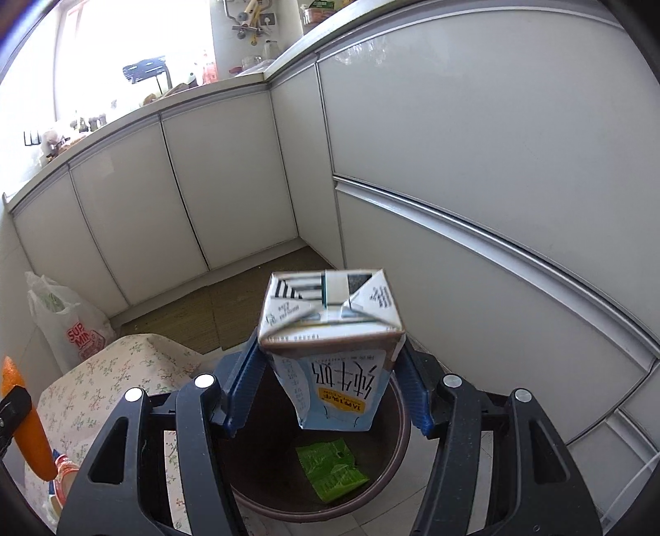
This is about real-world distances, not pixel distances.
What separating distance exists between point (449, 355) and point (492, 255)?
0.249 metres

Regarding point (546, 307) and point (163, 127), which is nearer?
point (546, 307)

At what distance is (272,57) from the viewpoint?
941mm

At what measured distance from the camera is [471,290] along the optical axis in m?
0.344

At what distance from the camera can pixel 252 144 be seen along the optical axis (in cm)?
80.9

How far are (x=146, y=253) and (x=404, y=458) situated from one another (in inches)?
40.50

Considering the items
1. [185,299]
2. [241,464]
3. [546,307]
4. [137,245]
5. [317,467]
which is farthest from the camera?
[185,299]

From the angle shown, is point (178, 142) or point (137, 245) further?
point (137, 245)

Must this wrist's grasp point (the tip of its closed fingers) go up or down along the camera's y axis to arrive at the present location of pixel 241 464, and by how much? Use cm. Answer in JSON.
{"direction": "down", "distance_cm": 25.6}

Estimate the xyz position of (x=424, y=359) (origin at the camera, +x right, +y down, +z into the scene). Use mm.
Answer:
(36, 34, 88)

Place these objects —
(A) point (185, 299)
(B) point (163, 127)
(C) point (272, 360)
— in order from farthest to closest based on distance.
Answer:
(A) point (185, 299)
(B) point (163, 127)
(C) point (272, 360)

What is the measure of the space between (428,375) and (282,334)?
54 mm

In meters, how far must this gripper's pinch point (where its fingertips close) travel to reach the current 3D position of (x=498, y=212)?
0.263

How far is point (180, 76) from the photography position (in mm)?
827

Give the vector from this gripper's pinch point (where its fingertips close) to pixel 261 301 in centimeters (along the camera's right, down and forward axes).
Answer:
(-24.5, 8.0, 75.7)

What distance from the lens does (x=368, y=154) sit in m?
0.447

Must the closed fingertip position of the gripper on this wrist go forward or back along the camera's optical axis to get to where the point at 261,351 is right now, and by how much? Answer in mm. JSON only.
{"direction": "back", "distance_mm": 33}

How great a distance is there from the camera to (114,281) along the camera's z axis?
739 mm

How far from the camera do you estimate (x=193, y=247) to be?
874 mm

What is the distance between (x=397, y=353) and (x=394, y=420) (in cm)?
22.2

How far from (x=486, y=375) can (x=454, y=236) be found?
25.5 centimetres

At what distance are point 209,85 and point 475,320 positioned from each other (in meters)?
0.977

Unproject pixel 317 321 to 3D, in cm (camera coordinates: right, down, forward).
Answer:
(-0.5, 1.9, 9.2)

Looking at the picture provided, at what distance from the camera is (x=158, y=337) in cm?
49.9

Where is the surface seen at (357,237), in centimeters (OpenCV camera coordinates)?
(6.7, -7.8, 62.1)

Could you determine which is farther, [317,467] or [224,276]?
[224,276]

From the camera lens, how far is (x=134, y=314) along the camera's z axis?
2.795 ft
